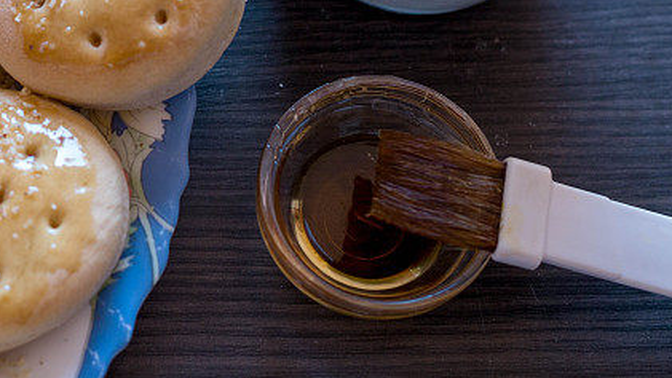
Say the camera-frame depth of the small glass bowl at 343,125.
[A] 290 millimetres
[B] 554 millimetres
[B] 554 millimetres
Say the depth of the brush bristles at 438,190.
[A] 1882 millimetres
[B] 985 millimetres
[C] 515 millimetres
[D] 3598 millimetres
[C] 515 millimetres
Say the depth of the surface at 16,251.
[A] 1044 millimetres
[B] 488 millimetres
[B] 488 millimetres
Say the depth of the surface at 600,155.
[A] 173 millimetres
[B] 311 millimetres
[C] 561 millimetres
[C] 561 millimetres
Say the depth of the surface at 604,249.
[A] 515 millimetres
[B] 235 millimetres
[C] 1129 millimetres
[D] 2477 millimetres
[A] 515 millimetres
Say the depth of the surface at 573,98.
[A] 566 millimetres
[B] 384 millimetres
[A] 566 millimetres
